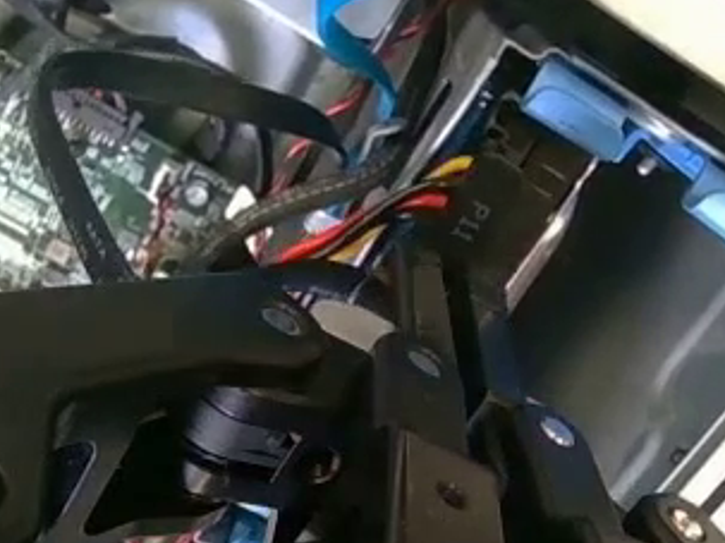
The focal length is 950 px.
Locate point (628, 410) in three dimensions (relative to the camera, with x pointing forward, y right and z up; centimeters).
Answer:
(20.5, 5.9, -3.1)

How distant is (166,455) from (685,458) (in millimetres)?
107

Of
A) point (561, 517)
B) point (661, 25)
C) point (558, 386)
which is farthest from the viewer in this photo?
point (558, 386)

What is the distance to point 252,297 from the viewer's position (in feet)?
0.38

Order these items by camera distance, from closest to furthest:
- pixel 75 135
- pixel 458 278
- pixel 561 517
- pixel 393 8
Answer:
pixel 561 517, pixel 458 278, pixel 393 8, pixel 75 135

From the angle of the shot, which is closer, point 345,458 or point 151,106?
point 345,458

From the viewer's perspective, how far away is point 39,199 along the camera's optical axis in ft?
0.99

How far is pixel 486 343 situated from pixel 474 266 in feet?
0.09

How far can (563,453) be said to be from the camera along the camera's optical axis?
120 millimetres

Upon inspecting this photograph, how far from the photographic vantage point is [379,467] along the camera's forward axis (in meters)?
0.10

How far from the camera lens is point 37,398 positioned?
0.08m

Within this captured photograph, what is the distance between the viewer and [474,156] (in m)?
0.16

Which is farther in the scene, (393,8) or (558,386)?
(558,386)

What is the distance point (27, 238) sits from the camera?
30.6 centimetres

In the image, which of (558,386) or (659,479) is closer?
(659,479)

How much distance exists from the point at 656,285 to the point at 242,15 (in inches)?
5.91

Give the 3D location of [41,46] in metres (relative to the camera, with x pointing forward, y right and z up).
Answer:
(0.285, -0.093, 0.065)

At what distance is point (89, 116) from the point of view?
11.48 inches

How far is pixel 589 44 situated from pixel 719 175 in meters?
0.03

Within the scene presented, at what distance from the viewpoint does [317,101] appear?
29.8 centimetres

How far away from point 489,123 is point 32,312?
0.09m

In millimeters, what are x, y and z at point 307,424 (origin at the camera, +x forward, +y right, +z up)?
(109, -6, -18)

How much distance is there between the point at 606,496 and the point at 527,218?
6.3cm
